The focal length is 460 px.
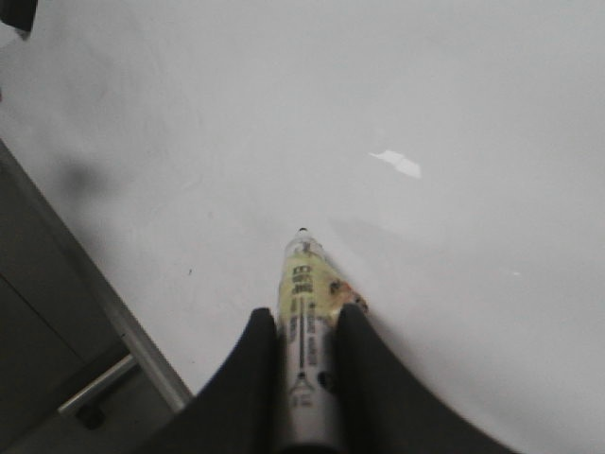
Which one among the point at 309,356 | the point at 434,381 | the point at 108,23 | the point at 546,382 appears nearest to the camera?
the point at 309,356

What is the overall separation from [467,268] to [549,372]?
0.043 m

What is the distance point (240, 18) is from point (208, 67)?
0.038 m

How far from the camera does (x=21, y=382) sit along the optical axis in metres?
1.122

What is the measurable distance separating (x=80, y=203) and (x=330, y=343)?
1.215ft

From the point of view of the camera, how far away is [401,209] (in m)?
0.196

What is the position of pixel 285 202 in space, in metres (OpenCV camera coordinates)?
(-0.011, -0.008, 0.244)

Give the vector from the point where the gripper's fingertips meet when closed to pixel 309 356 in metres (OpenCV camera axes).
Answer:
(0.000, -0.003, -0.021)

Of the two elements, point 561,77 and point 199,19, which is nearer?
point 561,77

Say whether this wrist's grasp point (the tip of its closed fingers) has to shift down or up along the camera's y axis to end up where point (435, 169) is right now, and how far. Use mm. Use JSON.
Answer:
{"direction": "up", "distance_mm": 51}

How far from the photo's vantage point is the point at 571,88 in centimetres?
15.4

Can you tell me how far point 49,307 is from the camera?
108.9cm

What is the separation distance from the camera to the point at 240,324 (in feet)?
0.864

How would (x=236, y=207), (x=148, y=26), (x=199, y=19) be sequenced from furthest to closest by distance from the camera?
(x=148, y=26)
(x=199, y=19)
(x=236, y=207)

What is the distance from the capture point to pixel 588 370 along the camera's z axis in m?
0.148

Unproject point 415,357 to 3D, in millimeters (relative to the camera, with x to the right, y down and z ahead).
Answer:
(44, 57, 189)

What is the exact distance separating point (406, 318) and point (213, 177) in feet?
0.501

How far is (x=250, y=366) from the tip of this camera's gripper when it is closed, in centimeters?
3.4

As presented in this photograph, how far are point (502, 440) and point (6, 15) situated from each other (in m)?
0.578

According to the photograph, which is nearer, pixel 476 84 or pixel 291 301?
pixel 291 301

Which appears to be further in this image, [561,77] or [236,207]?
[236,207]

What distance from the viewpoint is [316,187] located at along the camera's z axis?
0.229 meters

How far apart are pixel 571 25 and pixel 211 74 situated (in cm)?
20.3

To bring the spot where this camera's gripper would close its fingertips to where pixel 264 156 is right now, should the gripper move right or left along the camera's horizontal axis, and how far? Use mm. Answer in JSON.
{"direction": "left", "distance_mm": 24}

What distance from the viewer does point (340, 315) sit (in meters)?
0.108

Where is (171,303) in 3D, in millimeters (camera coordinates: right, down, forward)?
(-90, 58, 311)

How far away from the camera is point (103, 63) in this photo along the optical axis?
39.1cm
